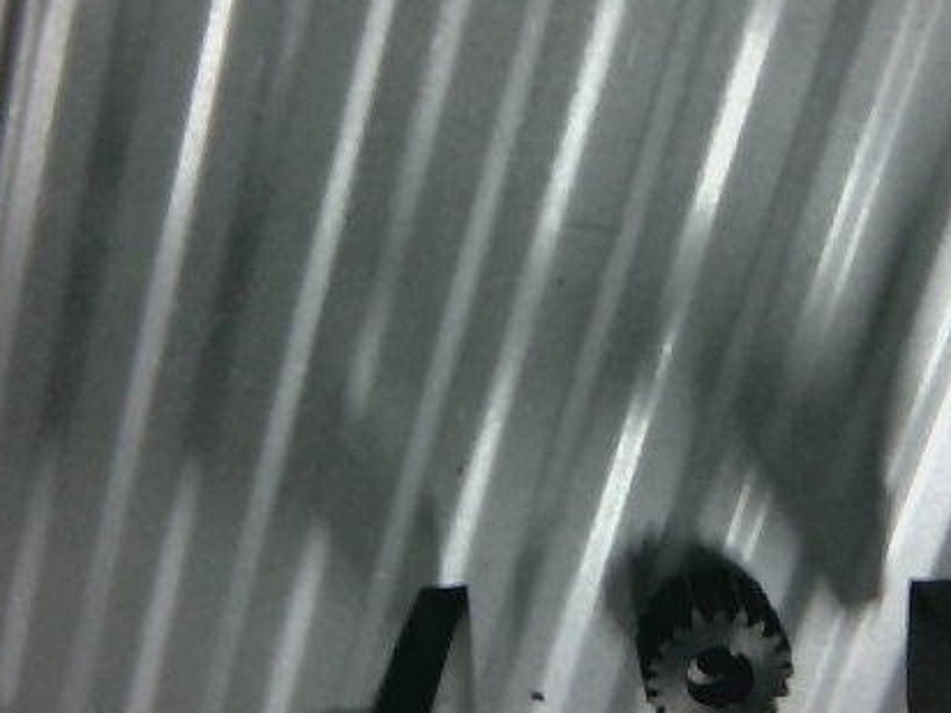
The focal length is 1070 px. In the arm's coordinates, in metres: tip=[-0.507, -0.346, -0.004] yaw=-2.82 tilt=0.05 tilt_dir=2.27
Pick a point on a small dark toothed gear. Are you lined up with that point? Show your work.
Small dark toothed gear: pixel (712, 642)
Spot straight below the gripper: (686, 635)
Error right in the image ≈ 0.002 m
Error up in the image ≈ 0.003 m
Image right, in the arm's axes = (cos(yaw), sin(yaw)) = (cos(-2.82), sin(-2.82)) = (-0.949, -0.316)
Image up, in the arm's axes = (-sin(yaw), cos(yaw)) = (0.316, -0.949)
Move = error right * image right + error up * image up = 0.002 * (-0.949, -0.316) + 0.003 * (0.316, -0.949) = (-0.001, -0.003) m
New position = tip + move = (-0.507, -0.346) + (-0.001, -0.003) = (-0.508, -0.349) m
Length of the move = sqrt((-0.001)^2 + (-0.003)^2) = 0.003 m
Lined up (within 0.02 m)? 0.003 < 0.02, so yes
